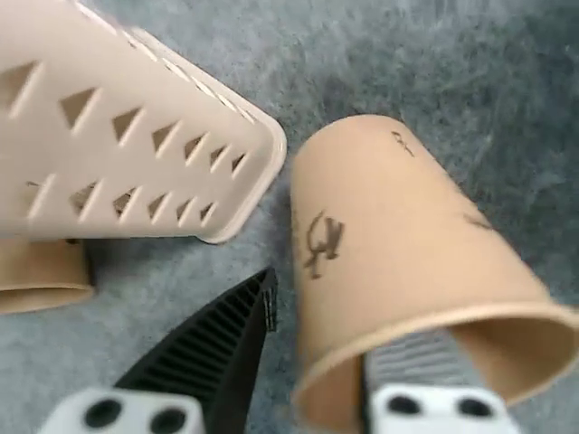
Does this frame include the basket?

yep

